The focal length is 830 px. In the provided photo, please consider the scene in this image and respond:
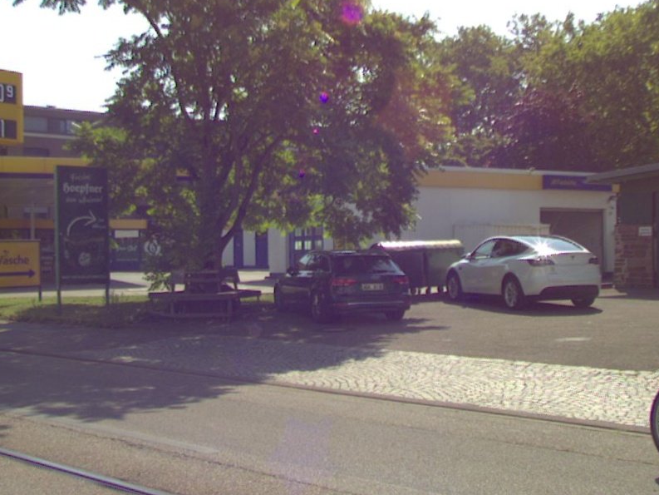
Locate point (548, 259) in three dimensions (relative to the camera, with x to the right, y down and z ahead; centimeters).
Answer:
(459, 26, 1791)

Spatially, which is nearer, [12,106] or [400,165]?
[400,165]

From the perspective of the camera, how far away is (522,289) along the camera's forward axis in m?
18.4

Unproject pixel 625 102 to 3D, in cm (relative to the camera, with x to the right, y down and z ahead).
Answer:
(1650, -788, 4776)

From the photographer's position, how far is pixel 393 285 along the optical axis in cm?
1580

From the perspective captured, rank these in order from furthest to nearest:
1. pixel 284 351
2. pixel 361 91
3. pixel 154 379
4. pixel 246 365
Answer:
pixel 361 91, pixel 284 351, pixel 246 365, pixel 154 379

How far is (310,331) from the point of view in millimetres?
15283

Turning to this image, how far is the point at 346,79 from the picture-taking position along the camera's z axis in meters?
19.9

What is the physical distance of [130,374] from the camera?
10.6m

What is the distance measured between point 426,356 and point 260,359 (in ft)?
7.79

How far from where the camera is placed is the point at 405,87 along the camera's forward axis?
1642cm

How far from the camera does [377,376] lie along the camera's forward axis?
33.9 feet

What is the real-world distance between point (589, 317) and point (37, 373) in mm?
10773

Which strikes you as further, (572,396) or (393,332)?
(393,332)

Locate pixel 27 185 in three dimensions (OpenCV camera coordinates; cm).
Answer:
(-1467, -291, 3934)

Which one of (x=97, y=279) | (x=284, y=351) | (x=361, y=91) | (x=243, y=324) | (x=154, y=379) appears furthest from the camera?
(x=361, y=91)

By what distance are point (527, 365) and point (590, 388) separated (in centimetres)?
148

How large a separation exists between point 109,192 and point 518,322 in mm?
9419

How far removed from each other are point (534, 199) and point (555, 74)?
17.0 meters

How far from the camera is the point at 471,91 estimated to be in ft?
64.5

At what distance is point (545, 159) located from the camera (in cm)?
4297

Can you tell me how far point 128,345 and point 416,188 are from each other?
844cm

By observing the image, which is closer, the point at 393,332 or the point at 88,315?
the point at 393,332
